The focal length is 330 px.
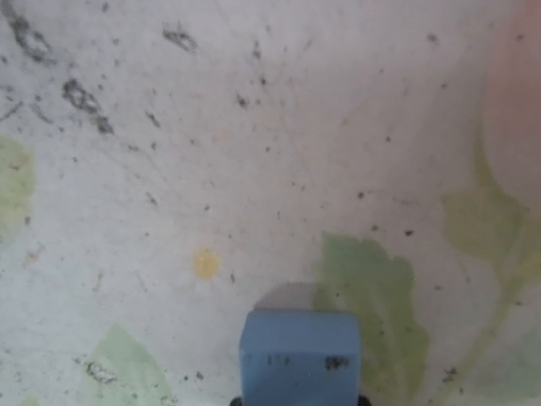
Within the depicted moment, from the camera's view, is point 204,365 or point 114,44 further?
point 204,365

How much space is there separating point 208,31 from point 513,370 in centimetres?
11.1

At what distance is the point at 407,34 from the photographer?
6.6 centimetres

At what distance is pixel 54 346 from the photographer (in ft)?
0.335

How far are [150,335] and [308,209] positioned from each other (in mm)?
58

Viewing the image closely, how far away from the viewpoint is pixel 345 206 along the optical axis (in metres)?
0.077

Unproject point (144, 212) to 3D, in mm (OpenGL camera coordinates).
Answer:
(-31, -3, -86)

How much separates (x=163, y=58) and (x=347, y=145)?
43mm

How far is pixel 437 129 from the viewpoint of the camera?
0.227 feet

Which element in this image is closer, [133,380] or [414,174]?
[414,174]

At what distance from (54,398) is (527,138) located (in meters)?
0.151

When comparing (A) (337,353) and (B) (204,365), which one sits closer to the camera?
(A) (337,353)

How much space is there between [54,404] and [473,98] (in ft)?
0.479

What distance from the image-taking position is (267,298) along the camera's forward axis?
8.7 centimetres

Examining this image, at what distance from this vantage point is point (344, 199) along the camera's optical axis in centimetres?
7.7

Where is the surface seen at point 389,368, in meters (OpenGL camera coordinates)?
(0.034, -0.044, -0.087)

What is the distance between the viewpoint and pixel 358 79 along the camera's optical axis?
2.73 inches

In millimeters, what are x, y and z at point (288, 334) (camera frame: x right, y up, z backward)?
(5, -30, -77)

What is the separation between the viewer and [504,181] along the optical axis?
2.75 inches

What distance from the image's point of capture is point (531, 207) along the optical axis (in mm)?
70

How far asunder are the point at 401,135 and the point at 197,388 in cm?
8.9
